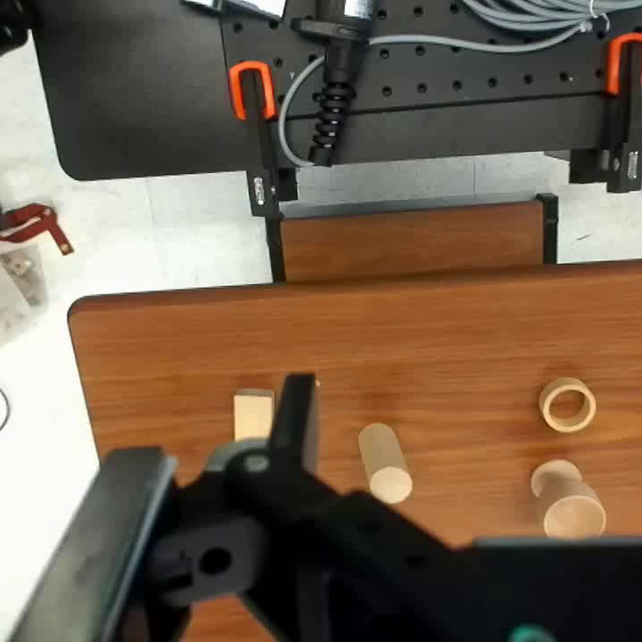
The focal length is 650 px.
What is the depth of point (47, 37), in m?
0.477
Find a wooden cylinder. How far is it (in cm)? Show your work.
Pixel: (570, 509)
Endpoints: (537, 512), (593, 490)
Apparent size = √((593 - 537)² + (512 - 490)²) = 60 px
Real size ≈ 4.6 cm
Depth = focal length · real size / apparent size = 650 · 4.6 / 60 = 49.8 cm
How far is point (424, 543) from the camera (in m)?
0.089
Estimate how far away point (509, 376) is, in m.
0.533
